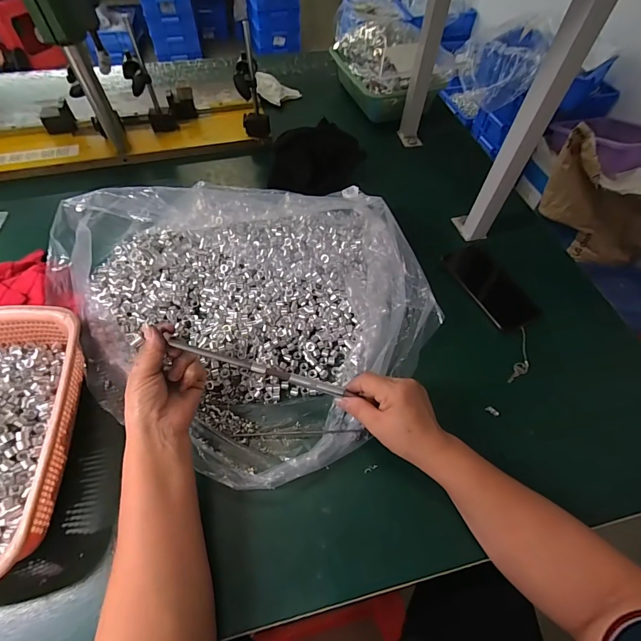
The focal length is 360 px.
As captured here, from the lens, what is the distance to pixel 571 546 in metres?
0.330

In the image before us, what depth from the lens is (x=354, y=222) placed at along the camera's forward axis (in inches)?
23.24

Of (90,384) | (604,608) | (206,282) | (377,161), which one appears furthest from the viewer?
(377,161)

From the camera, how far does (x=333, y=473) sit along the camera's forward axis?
426 millimetres

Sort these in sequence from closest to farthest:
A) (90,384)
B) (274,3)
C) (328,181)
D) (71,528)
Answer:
(71,528), (90,384), (328,181), (274,3)

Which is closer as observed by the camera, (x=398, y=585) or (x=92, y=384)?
(x=398, y=585)

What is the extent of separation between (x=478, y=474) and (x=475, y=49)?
1.540 m

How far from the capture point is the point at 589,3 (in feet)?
1.169

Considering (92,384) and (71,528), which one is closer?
(71,528)

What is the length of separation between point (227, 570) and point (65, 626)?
151mm

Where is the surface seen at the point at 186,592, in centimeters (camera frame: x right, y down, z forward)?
(-11.7, 23.6, 31.5)

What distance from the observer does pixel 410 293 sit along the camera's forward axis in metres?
0.528

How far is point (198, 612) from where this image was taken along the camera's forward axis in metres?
0.316

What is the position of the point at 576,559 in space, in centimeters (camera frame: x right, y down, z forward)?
(22.9, 21.4, 32.5)

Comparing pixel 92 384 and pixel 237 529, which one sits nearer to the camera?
pixel 237 529

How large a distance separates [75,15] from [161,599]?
776 mm

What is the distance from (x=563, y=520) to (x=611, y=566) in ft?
0.148

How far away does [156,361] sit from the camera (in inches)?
15.05

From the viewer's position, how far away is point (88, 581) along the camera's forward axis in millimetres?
368

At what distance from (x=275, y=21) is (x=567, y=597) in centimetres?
273.4

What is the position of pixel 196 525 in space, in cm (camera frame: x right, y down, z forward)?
(-12.0, 19.9, 35.3)

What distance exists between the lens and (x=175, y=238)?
1.875 ft

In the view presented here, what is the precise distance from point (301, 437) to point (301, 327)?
150 mm
